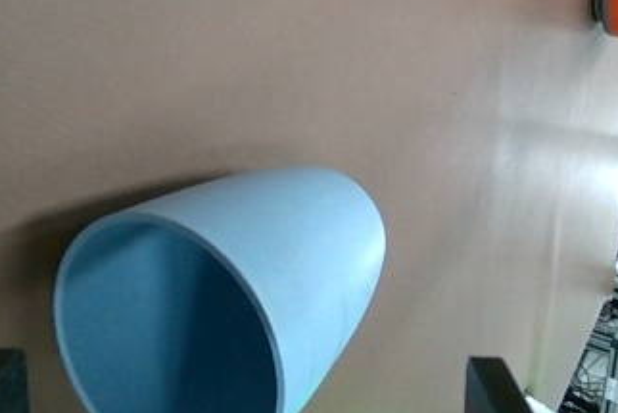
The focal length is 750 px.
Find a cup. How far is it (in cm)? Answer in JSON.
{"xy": [269, 281], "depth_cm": 18.7}
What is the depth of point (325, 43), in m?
0.327
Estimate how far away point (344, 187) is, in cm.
25.9
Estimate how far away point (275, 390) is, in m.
0.218
